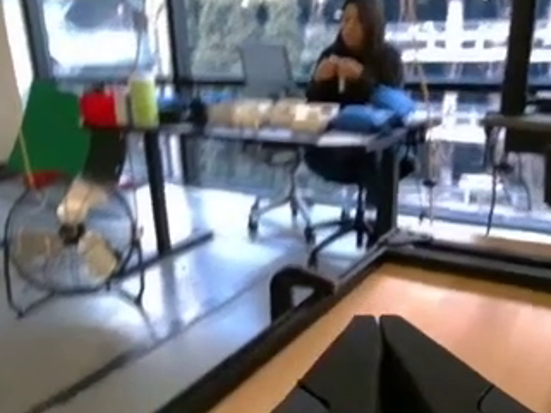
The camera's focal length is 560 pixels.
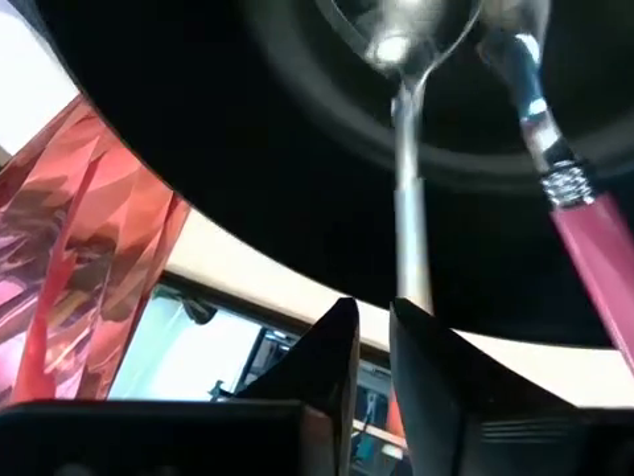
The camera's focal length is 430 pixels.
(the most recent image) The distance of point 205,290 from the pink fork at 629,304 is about 0.50 m.
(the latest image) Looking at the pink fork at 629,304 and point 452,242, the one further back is point 452,242.
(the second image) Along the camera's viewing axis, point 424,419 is 0.07 m out.
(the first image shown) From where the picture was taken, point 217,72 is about 4.09 m away.
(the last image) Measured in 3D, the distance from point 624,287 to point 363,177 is 0.10 m.
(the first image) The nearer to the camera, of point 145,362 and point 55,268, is point 145,362.
